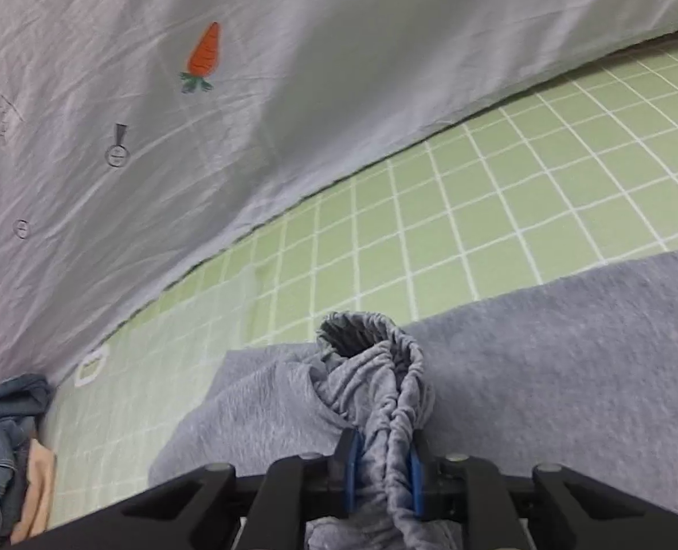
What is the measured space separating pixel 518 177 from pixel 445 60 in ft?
0.481

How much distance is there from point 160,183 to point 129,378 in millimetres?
214

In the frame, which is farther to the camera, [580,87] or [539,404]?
[580,87]

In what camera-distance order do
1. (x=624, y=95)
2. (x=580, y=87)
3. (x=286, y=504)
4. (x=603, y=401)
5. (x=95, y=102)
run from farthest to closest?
(x=95, y=102) → (x=580, y=87) → (x=624, y=95) → (x=603, y=401) → (x=286, y=504)

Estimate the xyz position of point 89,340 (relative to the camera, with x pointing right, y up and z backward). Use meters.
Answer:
(-0.371, -0.082, -0.548)

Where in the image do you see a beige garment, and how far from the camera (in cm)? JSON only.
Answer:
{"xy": [37, 486], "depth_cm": 39.2}

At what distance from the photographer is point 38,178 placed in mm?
416

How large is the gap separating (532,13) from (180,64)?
1.054 ft

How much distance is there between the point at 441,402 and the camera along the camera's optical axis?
19.7 cm

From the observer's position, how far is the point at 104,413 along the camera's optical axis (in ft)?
1.354

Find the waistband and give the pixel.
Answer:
(395,394)

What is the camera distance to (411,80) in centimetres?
36.5

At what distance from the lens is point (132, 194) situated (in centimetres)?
44.5

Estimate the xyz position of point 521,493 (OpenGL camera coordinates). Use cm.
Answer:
(3.7, -4.5, -7.4)

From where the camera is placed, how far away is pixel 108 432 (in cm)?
38.4

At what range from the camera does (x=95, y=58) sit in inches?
13.34

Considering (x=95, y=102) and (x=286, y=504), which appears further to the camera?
(x=95, y=102)

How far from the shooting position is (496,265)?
0.244 meters

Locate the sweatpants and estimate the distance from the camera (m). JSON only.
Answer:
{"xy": [607, 394], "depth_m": 0.155}

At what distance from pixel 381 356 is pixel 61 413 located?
0.560 m
